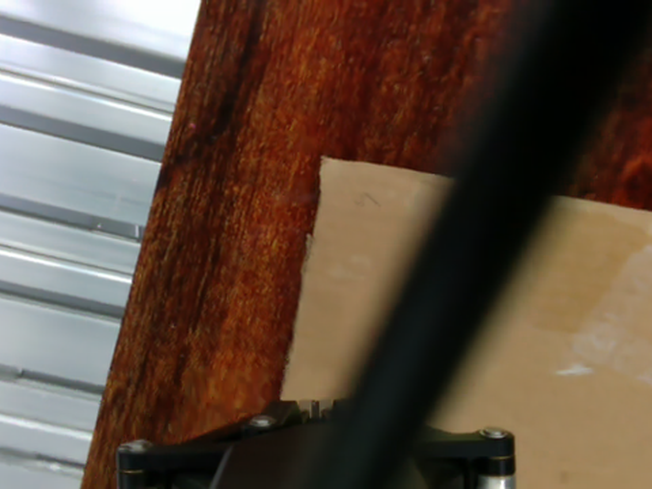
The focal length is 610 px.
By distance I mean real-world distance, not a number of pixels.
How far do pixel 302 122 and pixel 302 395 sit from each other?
132 mm

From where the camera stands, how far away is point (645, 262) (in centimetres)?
30.2

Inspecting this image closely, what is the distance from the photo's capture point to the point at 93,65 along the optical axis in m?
0.283

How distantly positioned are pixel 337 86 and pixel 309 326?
11.6 centimetres

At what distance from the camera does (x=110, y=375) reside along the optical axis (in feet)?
0.963

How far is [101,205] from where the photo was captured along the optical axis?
28.8 centimetres

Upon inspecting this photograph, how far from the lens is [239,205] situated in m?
0.292

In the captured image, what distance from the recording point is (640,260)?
30.2 cm

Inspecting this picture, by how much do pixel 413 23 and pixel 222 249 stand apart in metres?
0.140

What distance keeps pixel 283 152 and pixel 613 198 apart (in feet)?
0.534

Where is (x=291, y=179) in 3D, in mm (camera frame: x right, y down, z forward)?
(-17, -31, 293)

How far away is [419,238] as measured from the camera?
0.944 feet

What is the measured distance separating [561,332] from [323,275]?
0.120m

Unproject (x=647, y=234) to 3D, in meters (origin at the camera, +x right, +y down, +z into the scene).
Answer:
(0.157, -0.005, 0.302)

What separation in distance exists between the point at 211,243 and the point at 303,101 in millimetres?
81

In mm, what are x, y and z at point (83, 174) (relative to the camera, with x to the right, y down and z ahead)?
(-113, -33, 286)

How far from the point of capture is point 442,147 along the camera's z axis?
0.971ft

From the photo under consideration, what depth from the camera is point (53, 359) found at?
0.291 m
